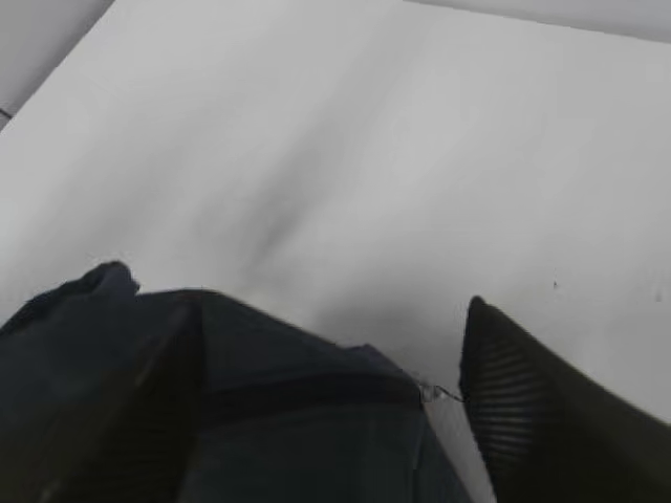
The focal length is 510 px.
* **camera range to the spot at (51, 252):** 51.4 centimeters
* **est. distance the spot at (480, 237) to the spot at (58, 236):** 42.0 centimeters
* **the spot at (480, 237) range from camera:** 32.5 centimeters
